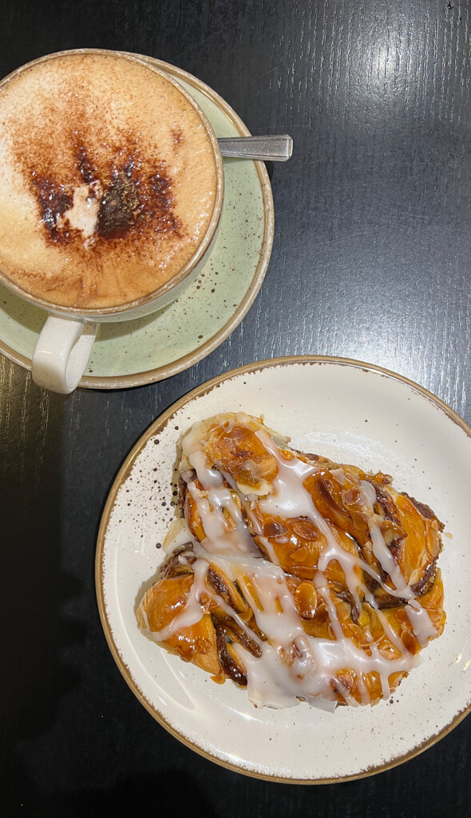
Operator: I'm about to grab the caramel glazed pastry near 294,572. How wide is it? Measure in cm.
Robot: 12.3 centimeters
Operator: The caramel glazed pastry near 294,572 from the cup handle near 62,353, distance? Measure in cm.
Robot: 15.6 centimeters
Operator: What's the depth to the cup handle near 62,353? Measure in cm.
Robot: 31.2 centimeters
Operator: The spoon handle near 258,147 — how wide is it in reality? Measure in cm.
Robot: 1.0 centimeters
